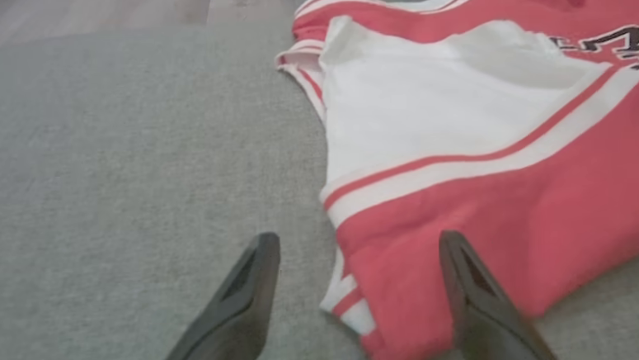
### Is the spot at pixel (284, 246) nearer the camera than the spot at pixel (218, 32) is?
Yep.

### Is the jersey at (574, 148) nearer than 7 centimeters to the camera or not?
Nope.

### The jersey at (574, 148) to the spot at pixel (331, 213), how far (cm)?
About 9.5 centimeters.

### What distance is the spot at pixel (443, 149) from the camera at (cm)?
About 14.7 centimeters.

